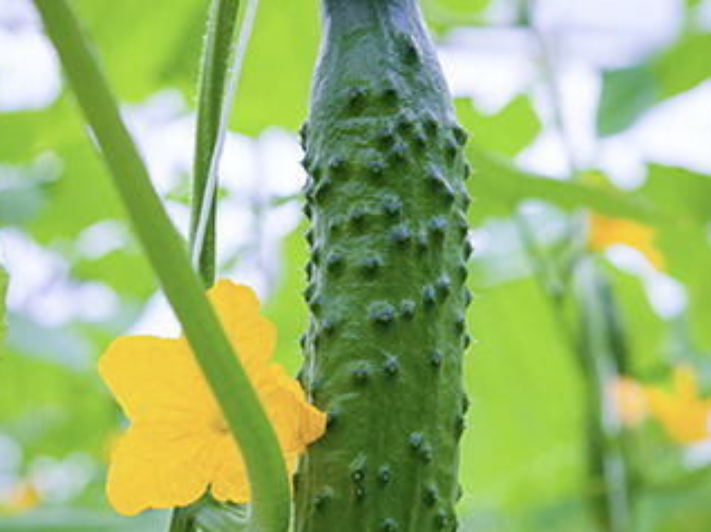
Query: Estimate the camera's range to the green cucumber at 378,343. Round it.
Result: That's 26 cm.
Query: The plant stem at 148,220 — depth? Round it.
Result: Approximately 24 cm.
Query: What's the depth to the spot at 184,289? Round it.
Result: The camera is 24 cm from the spot at 184,289.
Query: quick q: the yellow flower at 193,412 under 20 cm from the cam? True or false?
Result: False.
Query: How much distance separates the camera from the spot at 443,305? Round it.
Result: Close to 27 cm.
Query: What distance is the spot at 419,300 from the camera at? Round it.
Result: Close to 27 cm.
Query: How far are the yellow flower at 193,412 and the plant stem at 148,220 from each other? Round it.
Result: Somewhere around 4 cm.
